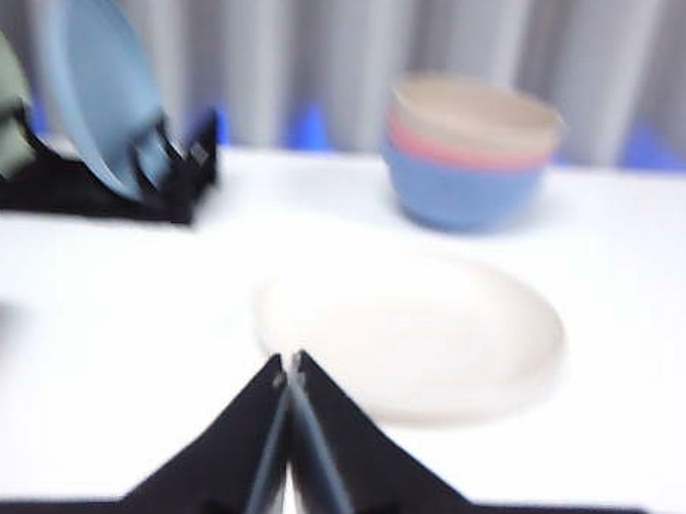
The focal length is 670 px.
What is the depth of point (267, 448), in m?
0.09
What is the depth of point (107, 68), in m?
0.64
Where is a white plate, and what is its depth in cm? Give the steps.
Location: (430, 339)
Edges: (261, 338), (563, 338)
Span in pixels = 563 − 261 = 302 px
Actual span ≈ 18.8 cm
Distance = focal length × actual span ÷ span in pixels = 670 × 18.8 ÷ 302 = 41.7 cm
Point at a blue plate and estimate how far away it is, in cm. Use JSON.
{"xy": [104, 86], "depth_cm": 63.1}
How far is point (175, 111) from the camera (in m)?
0.79
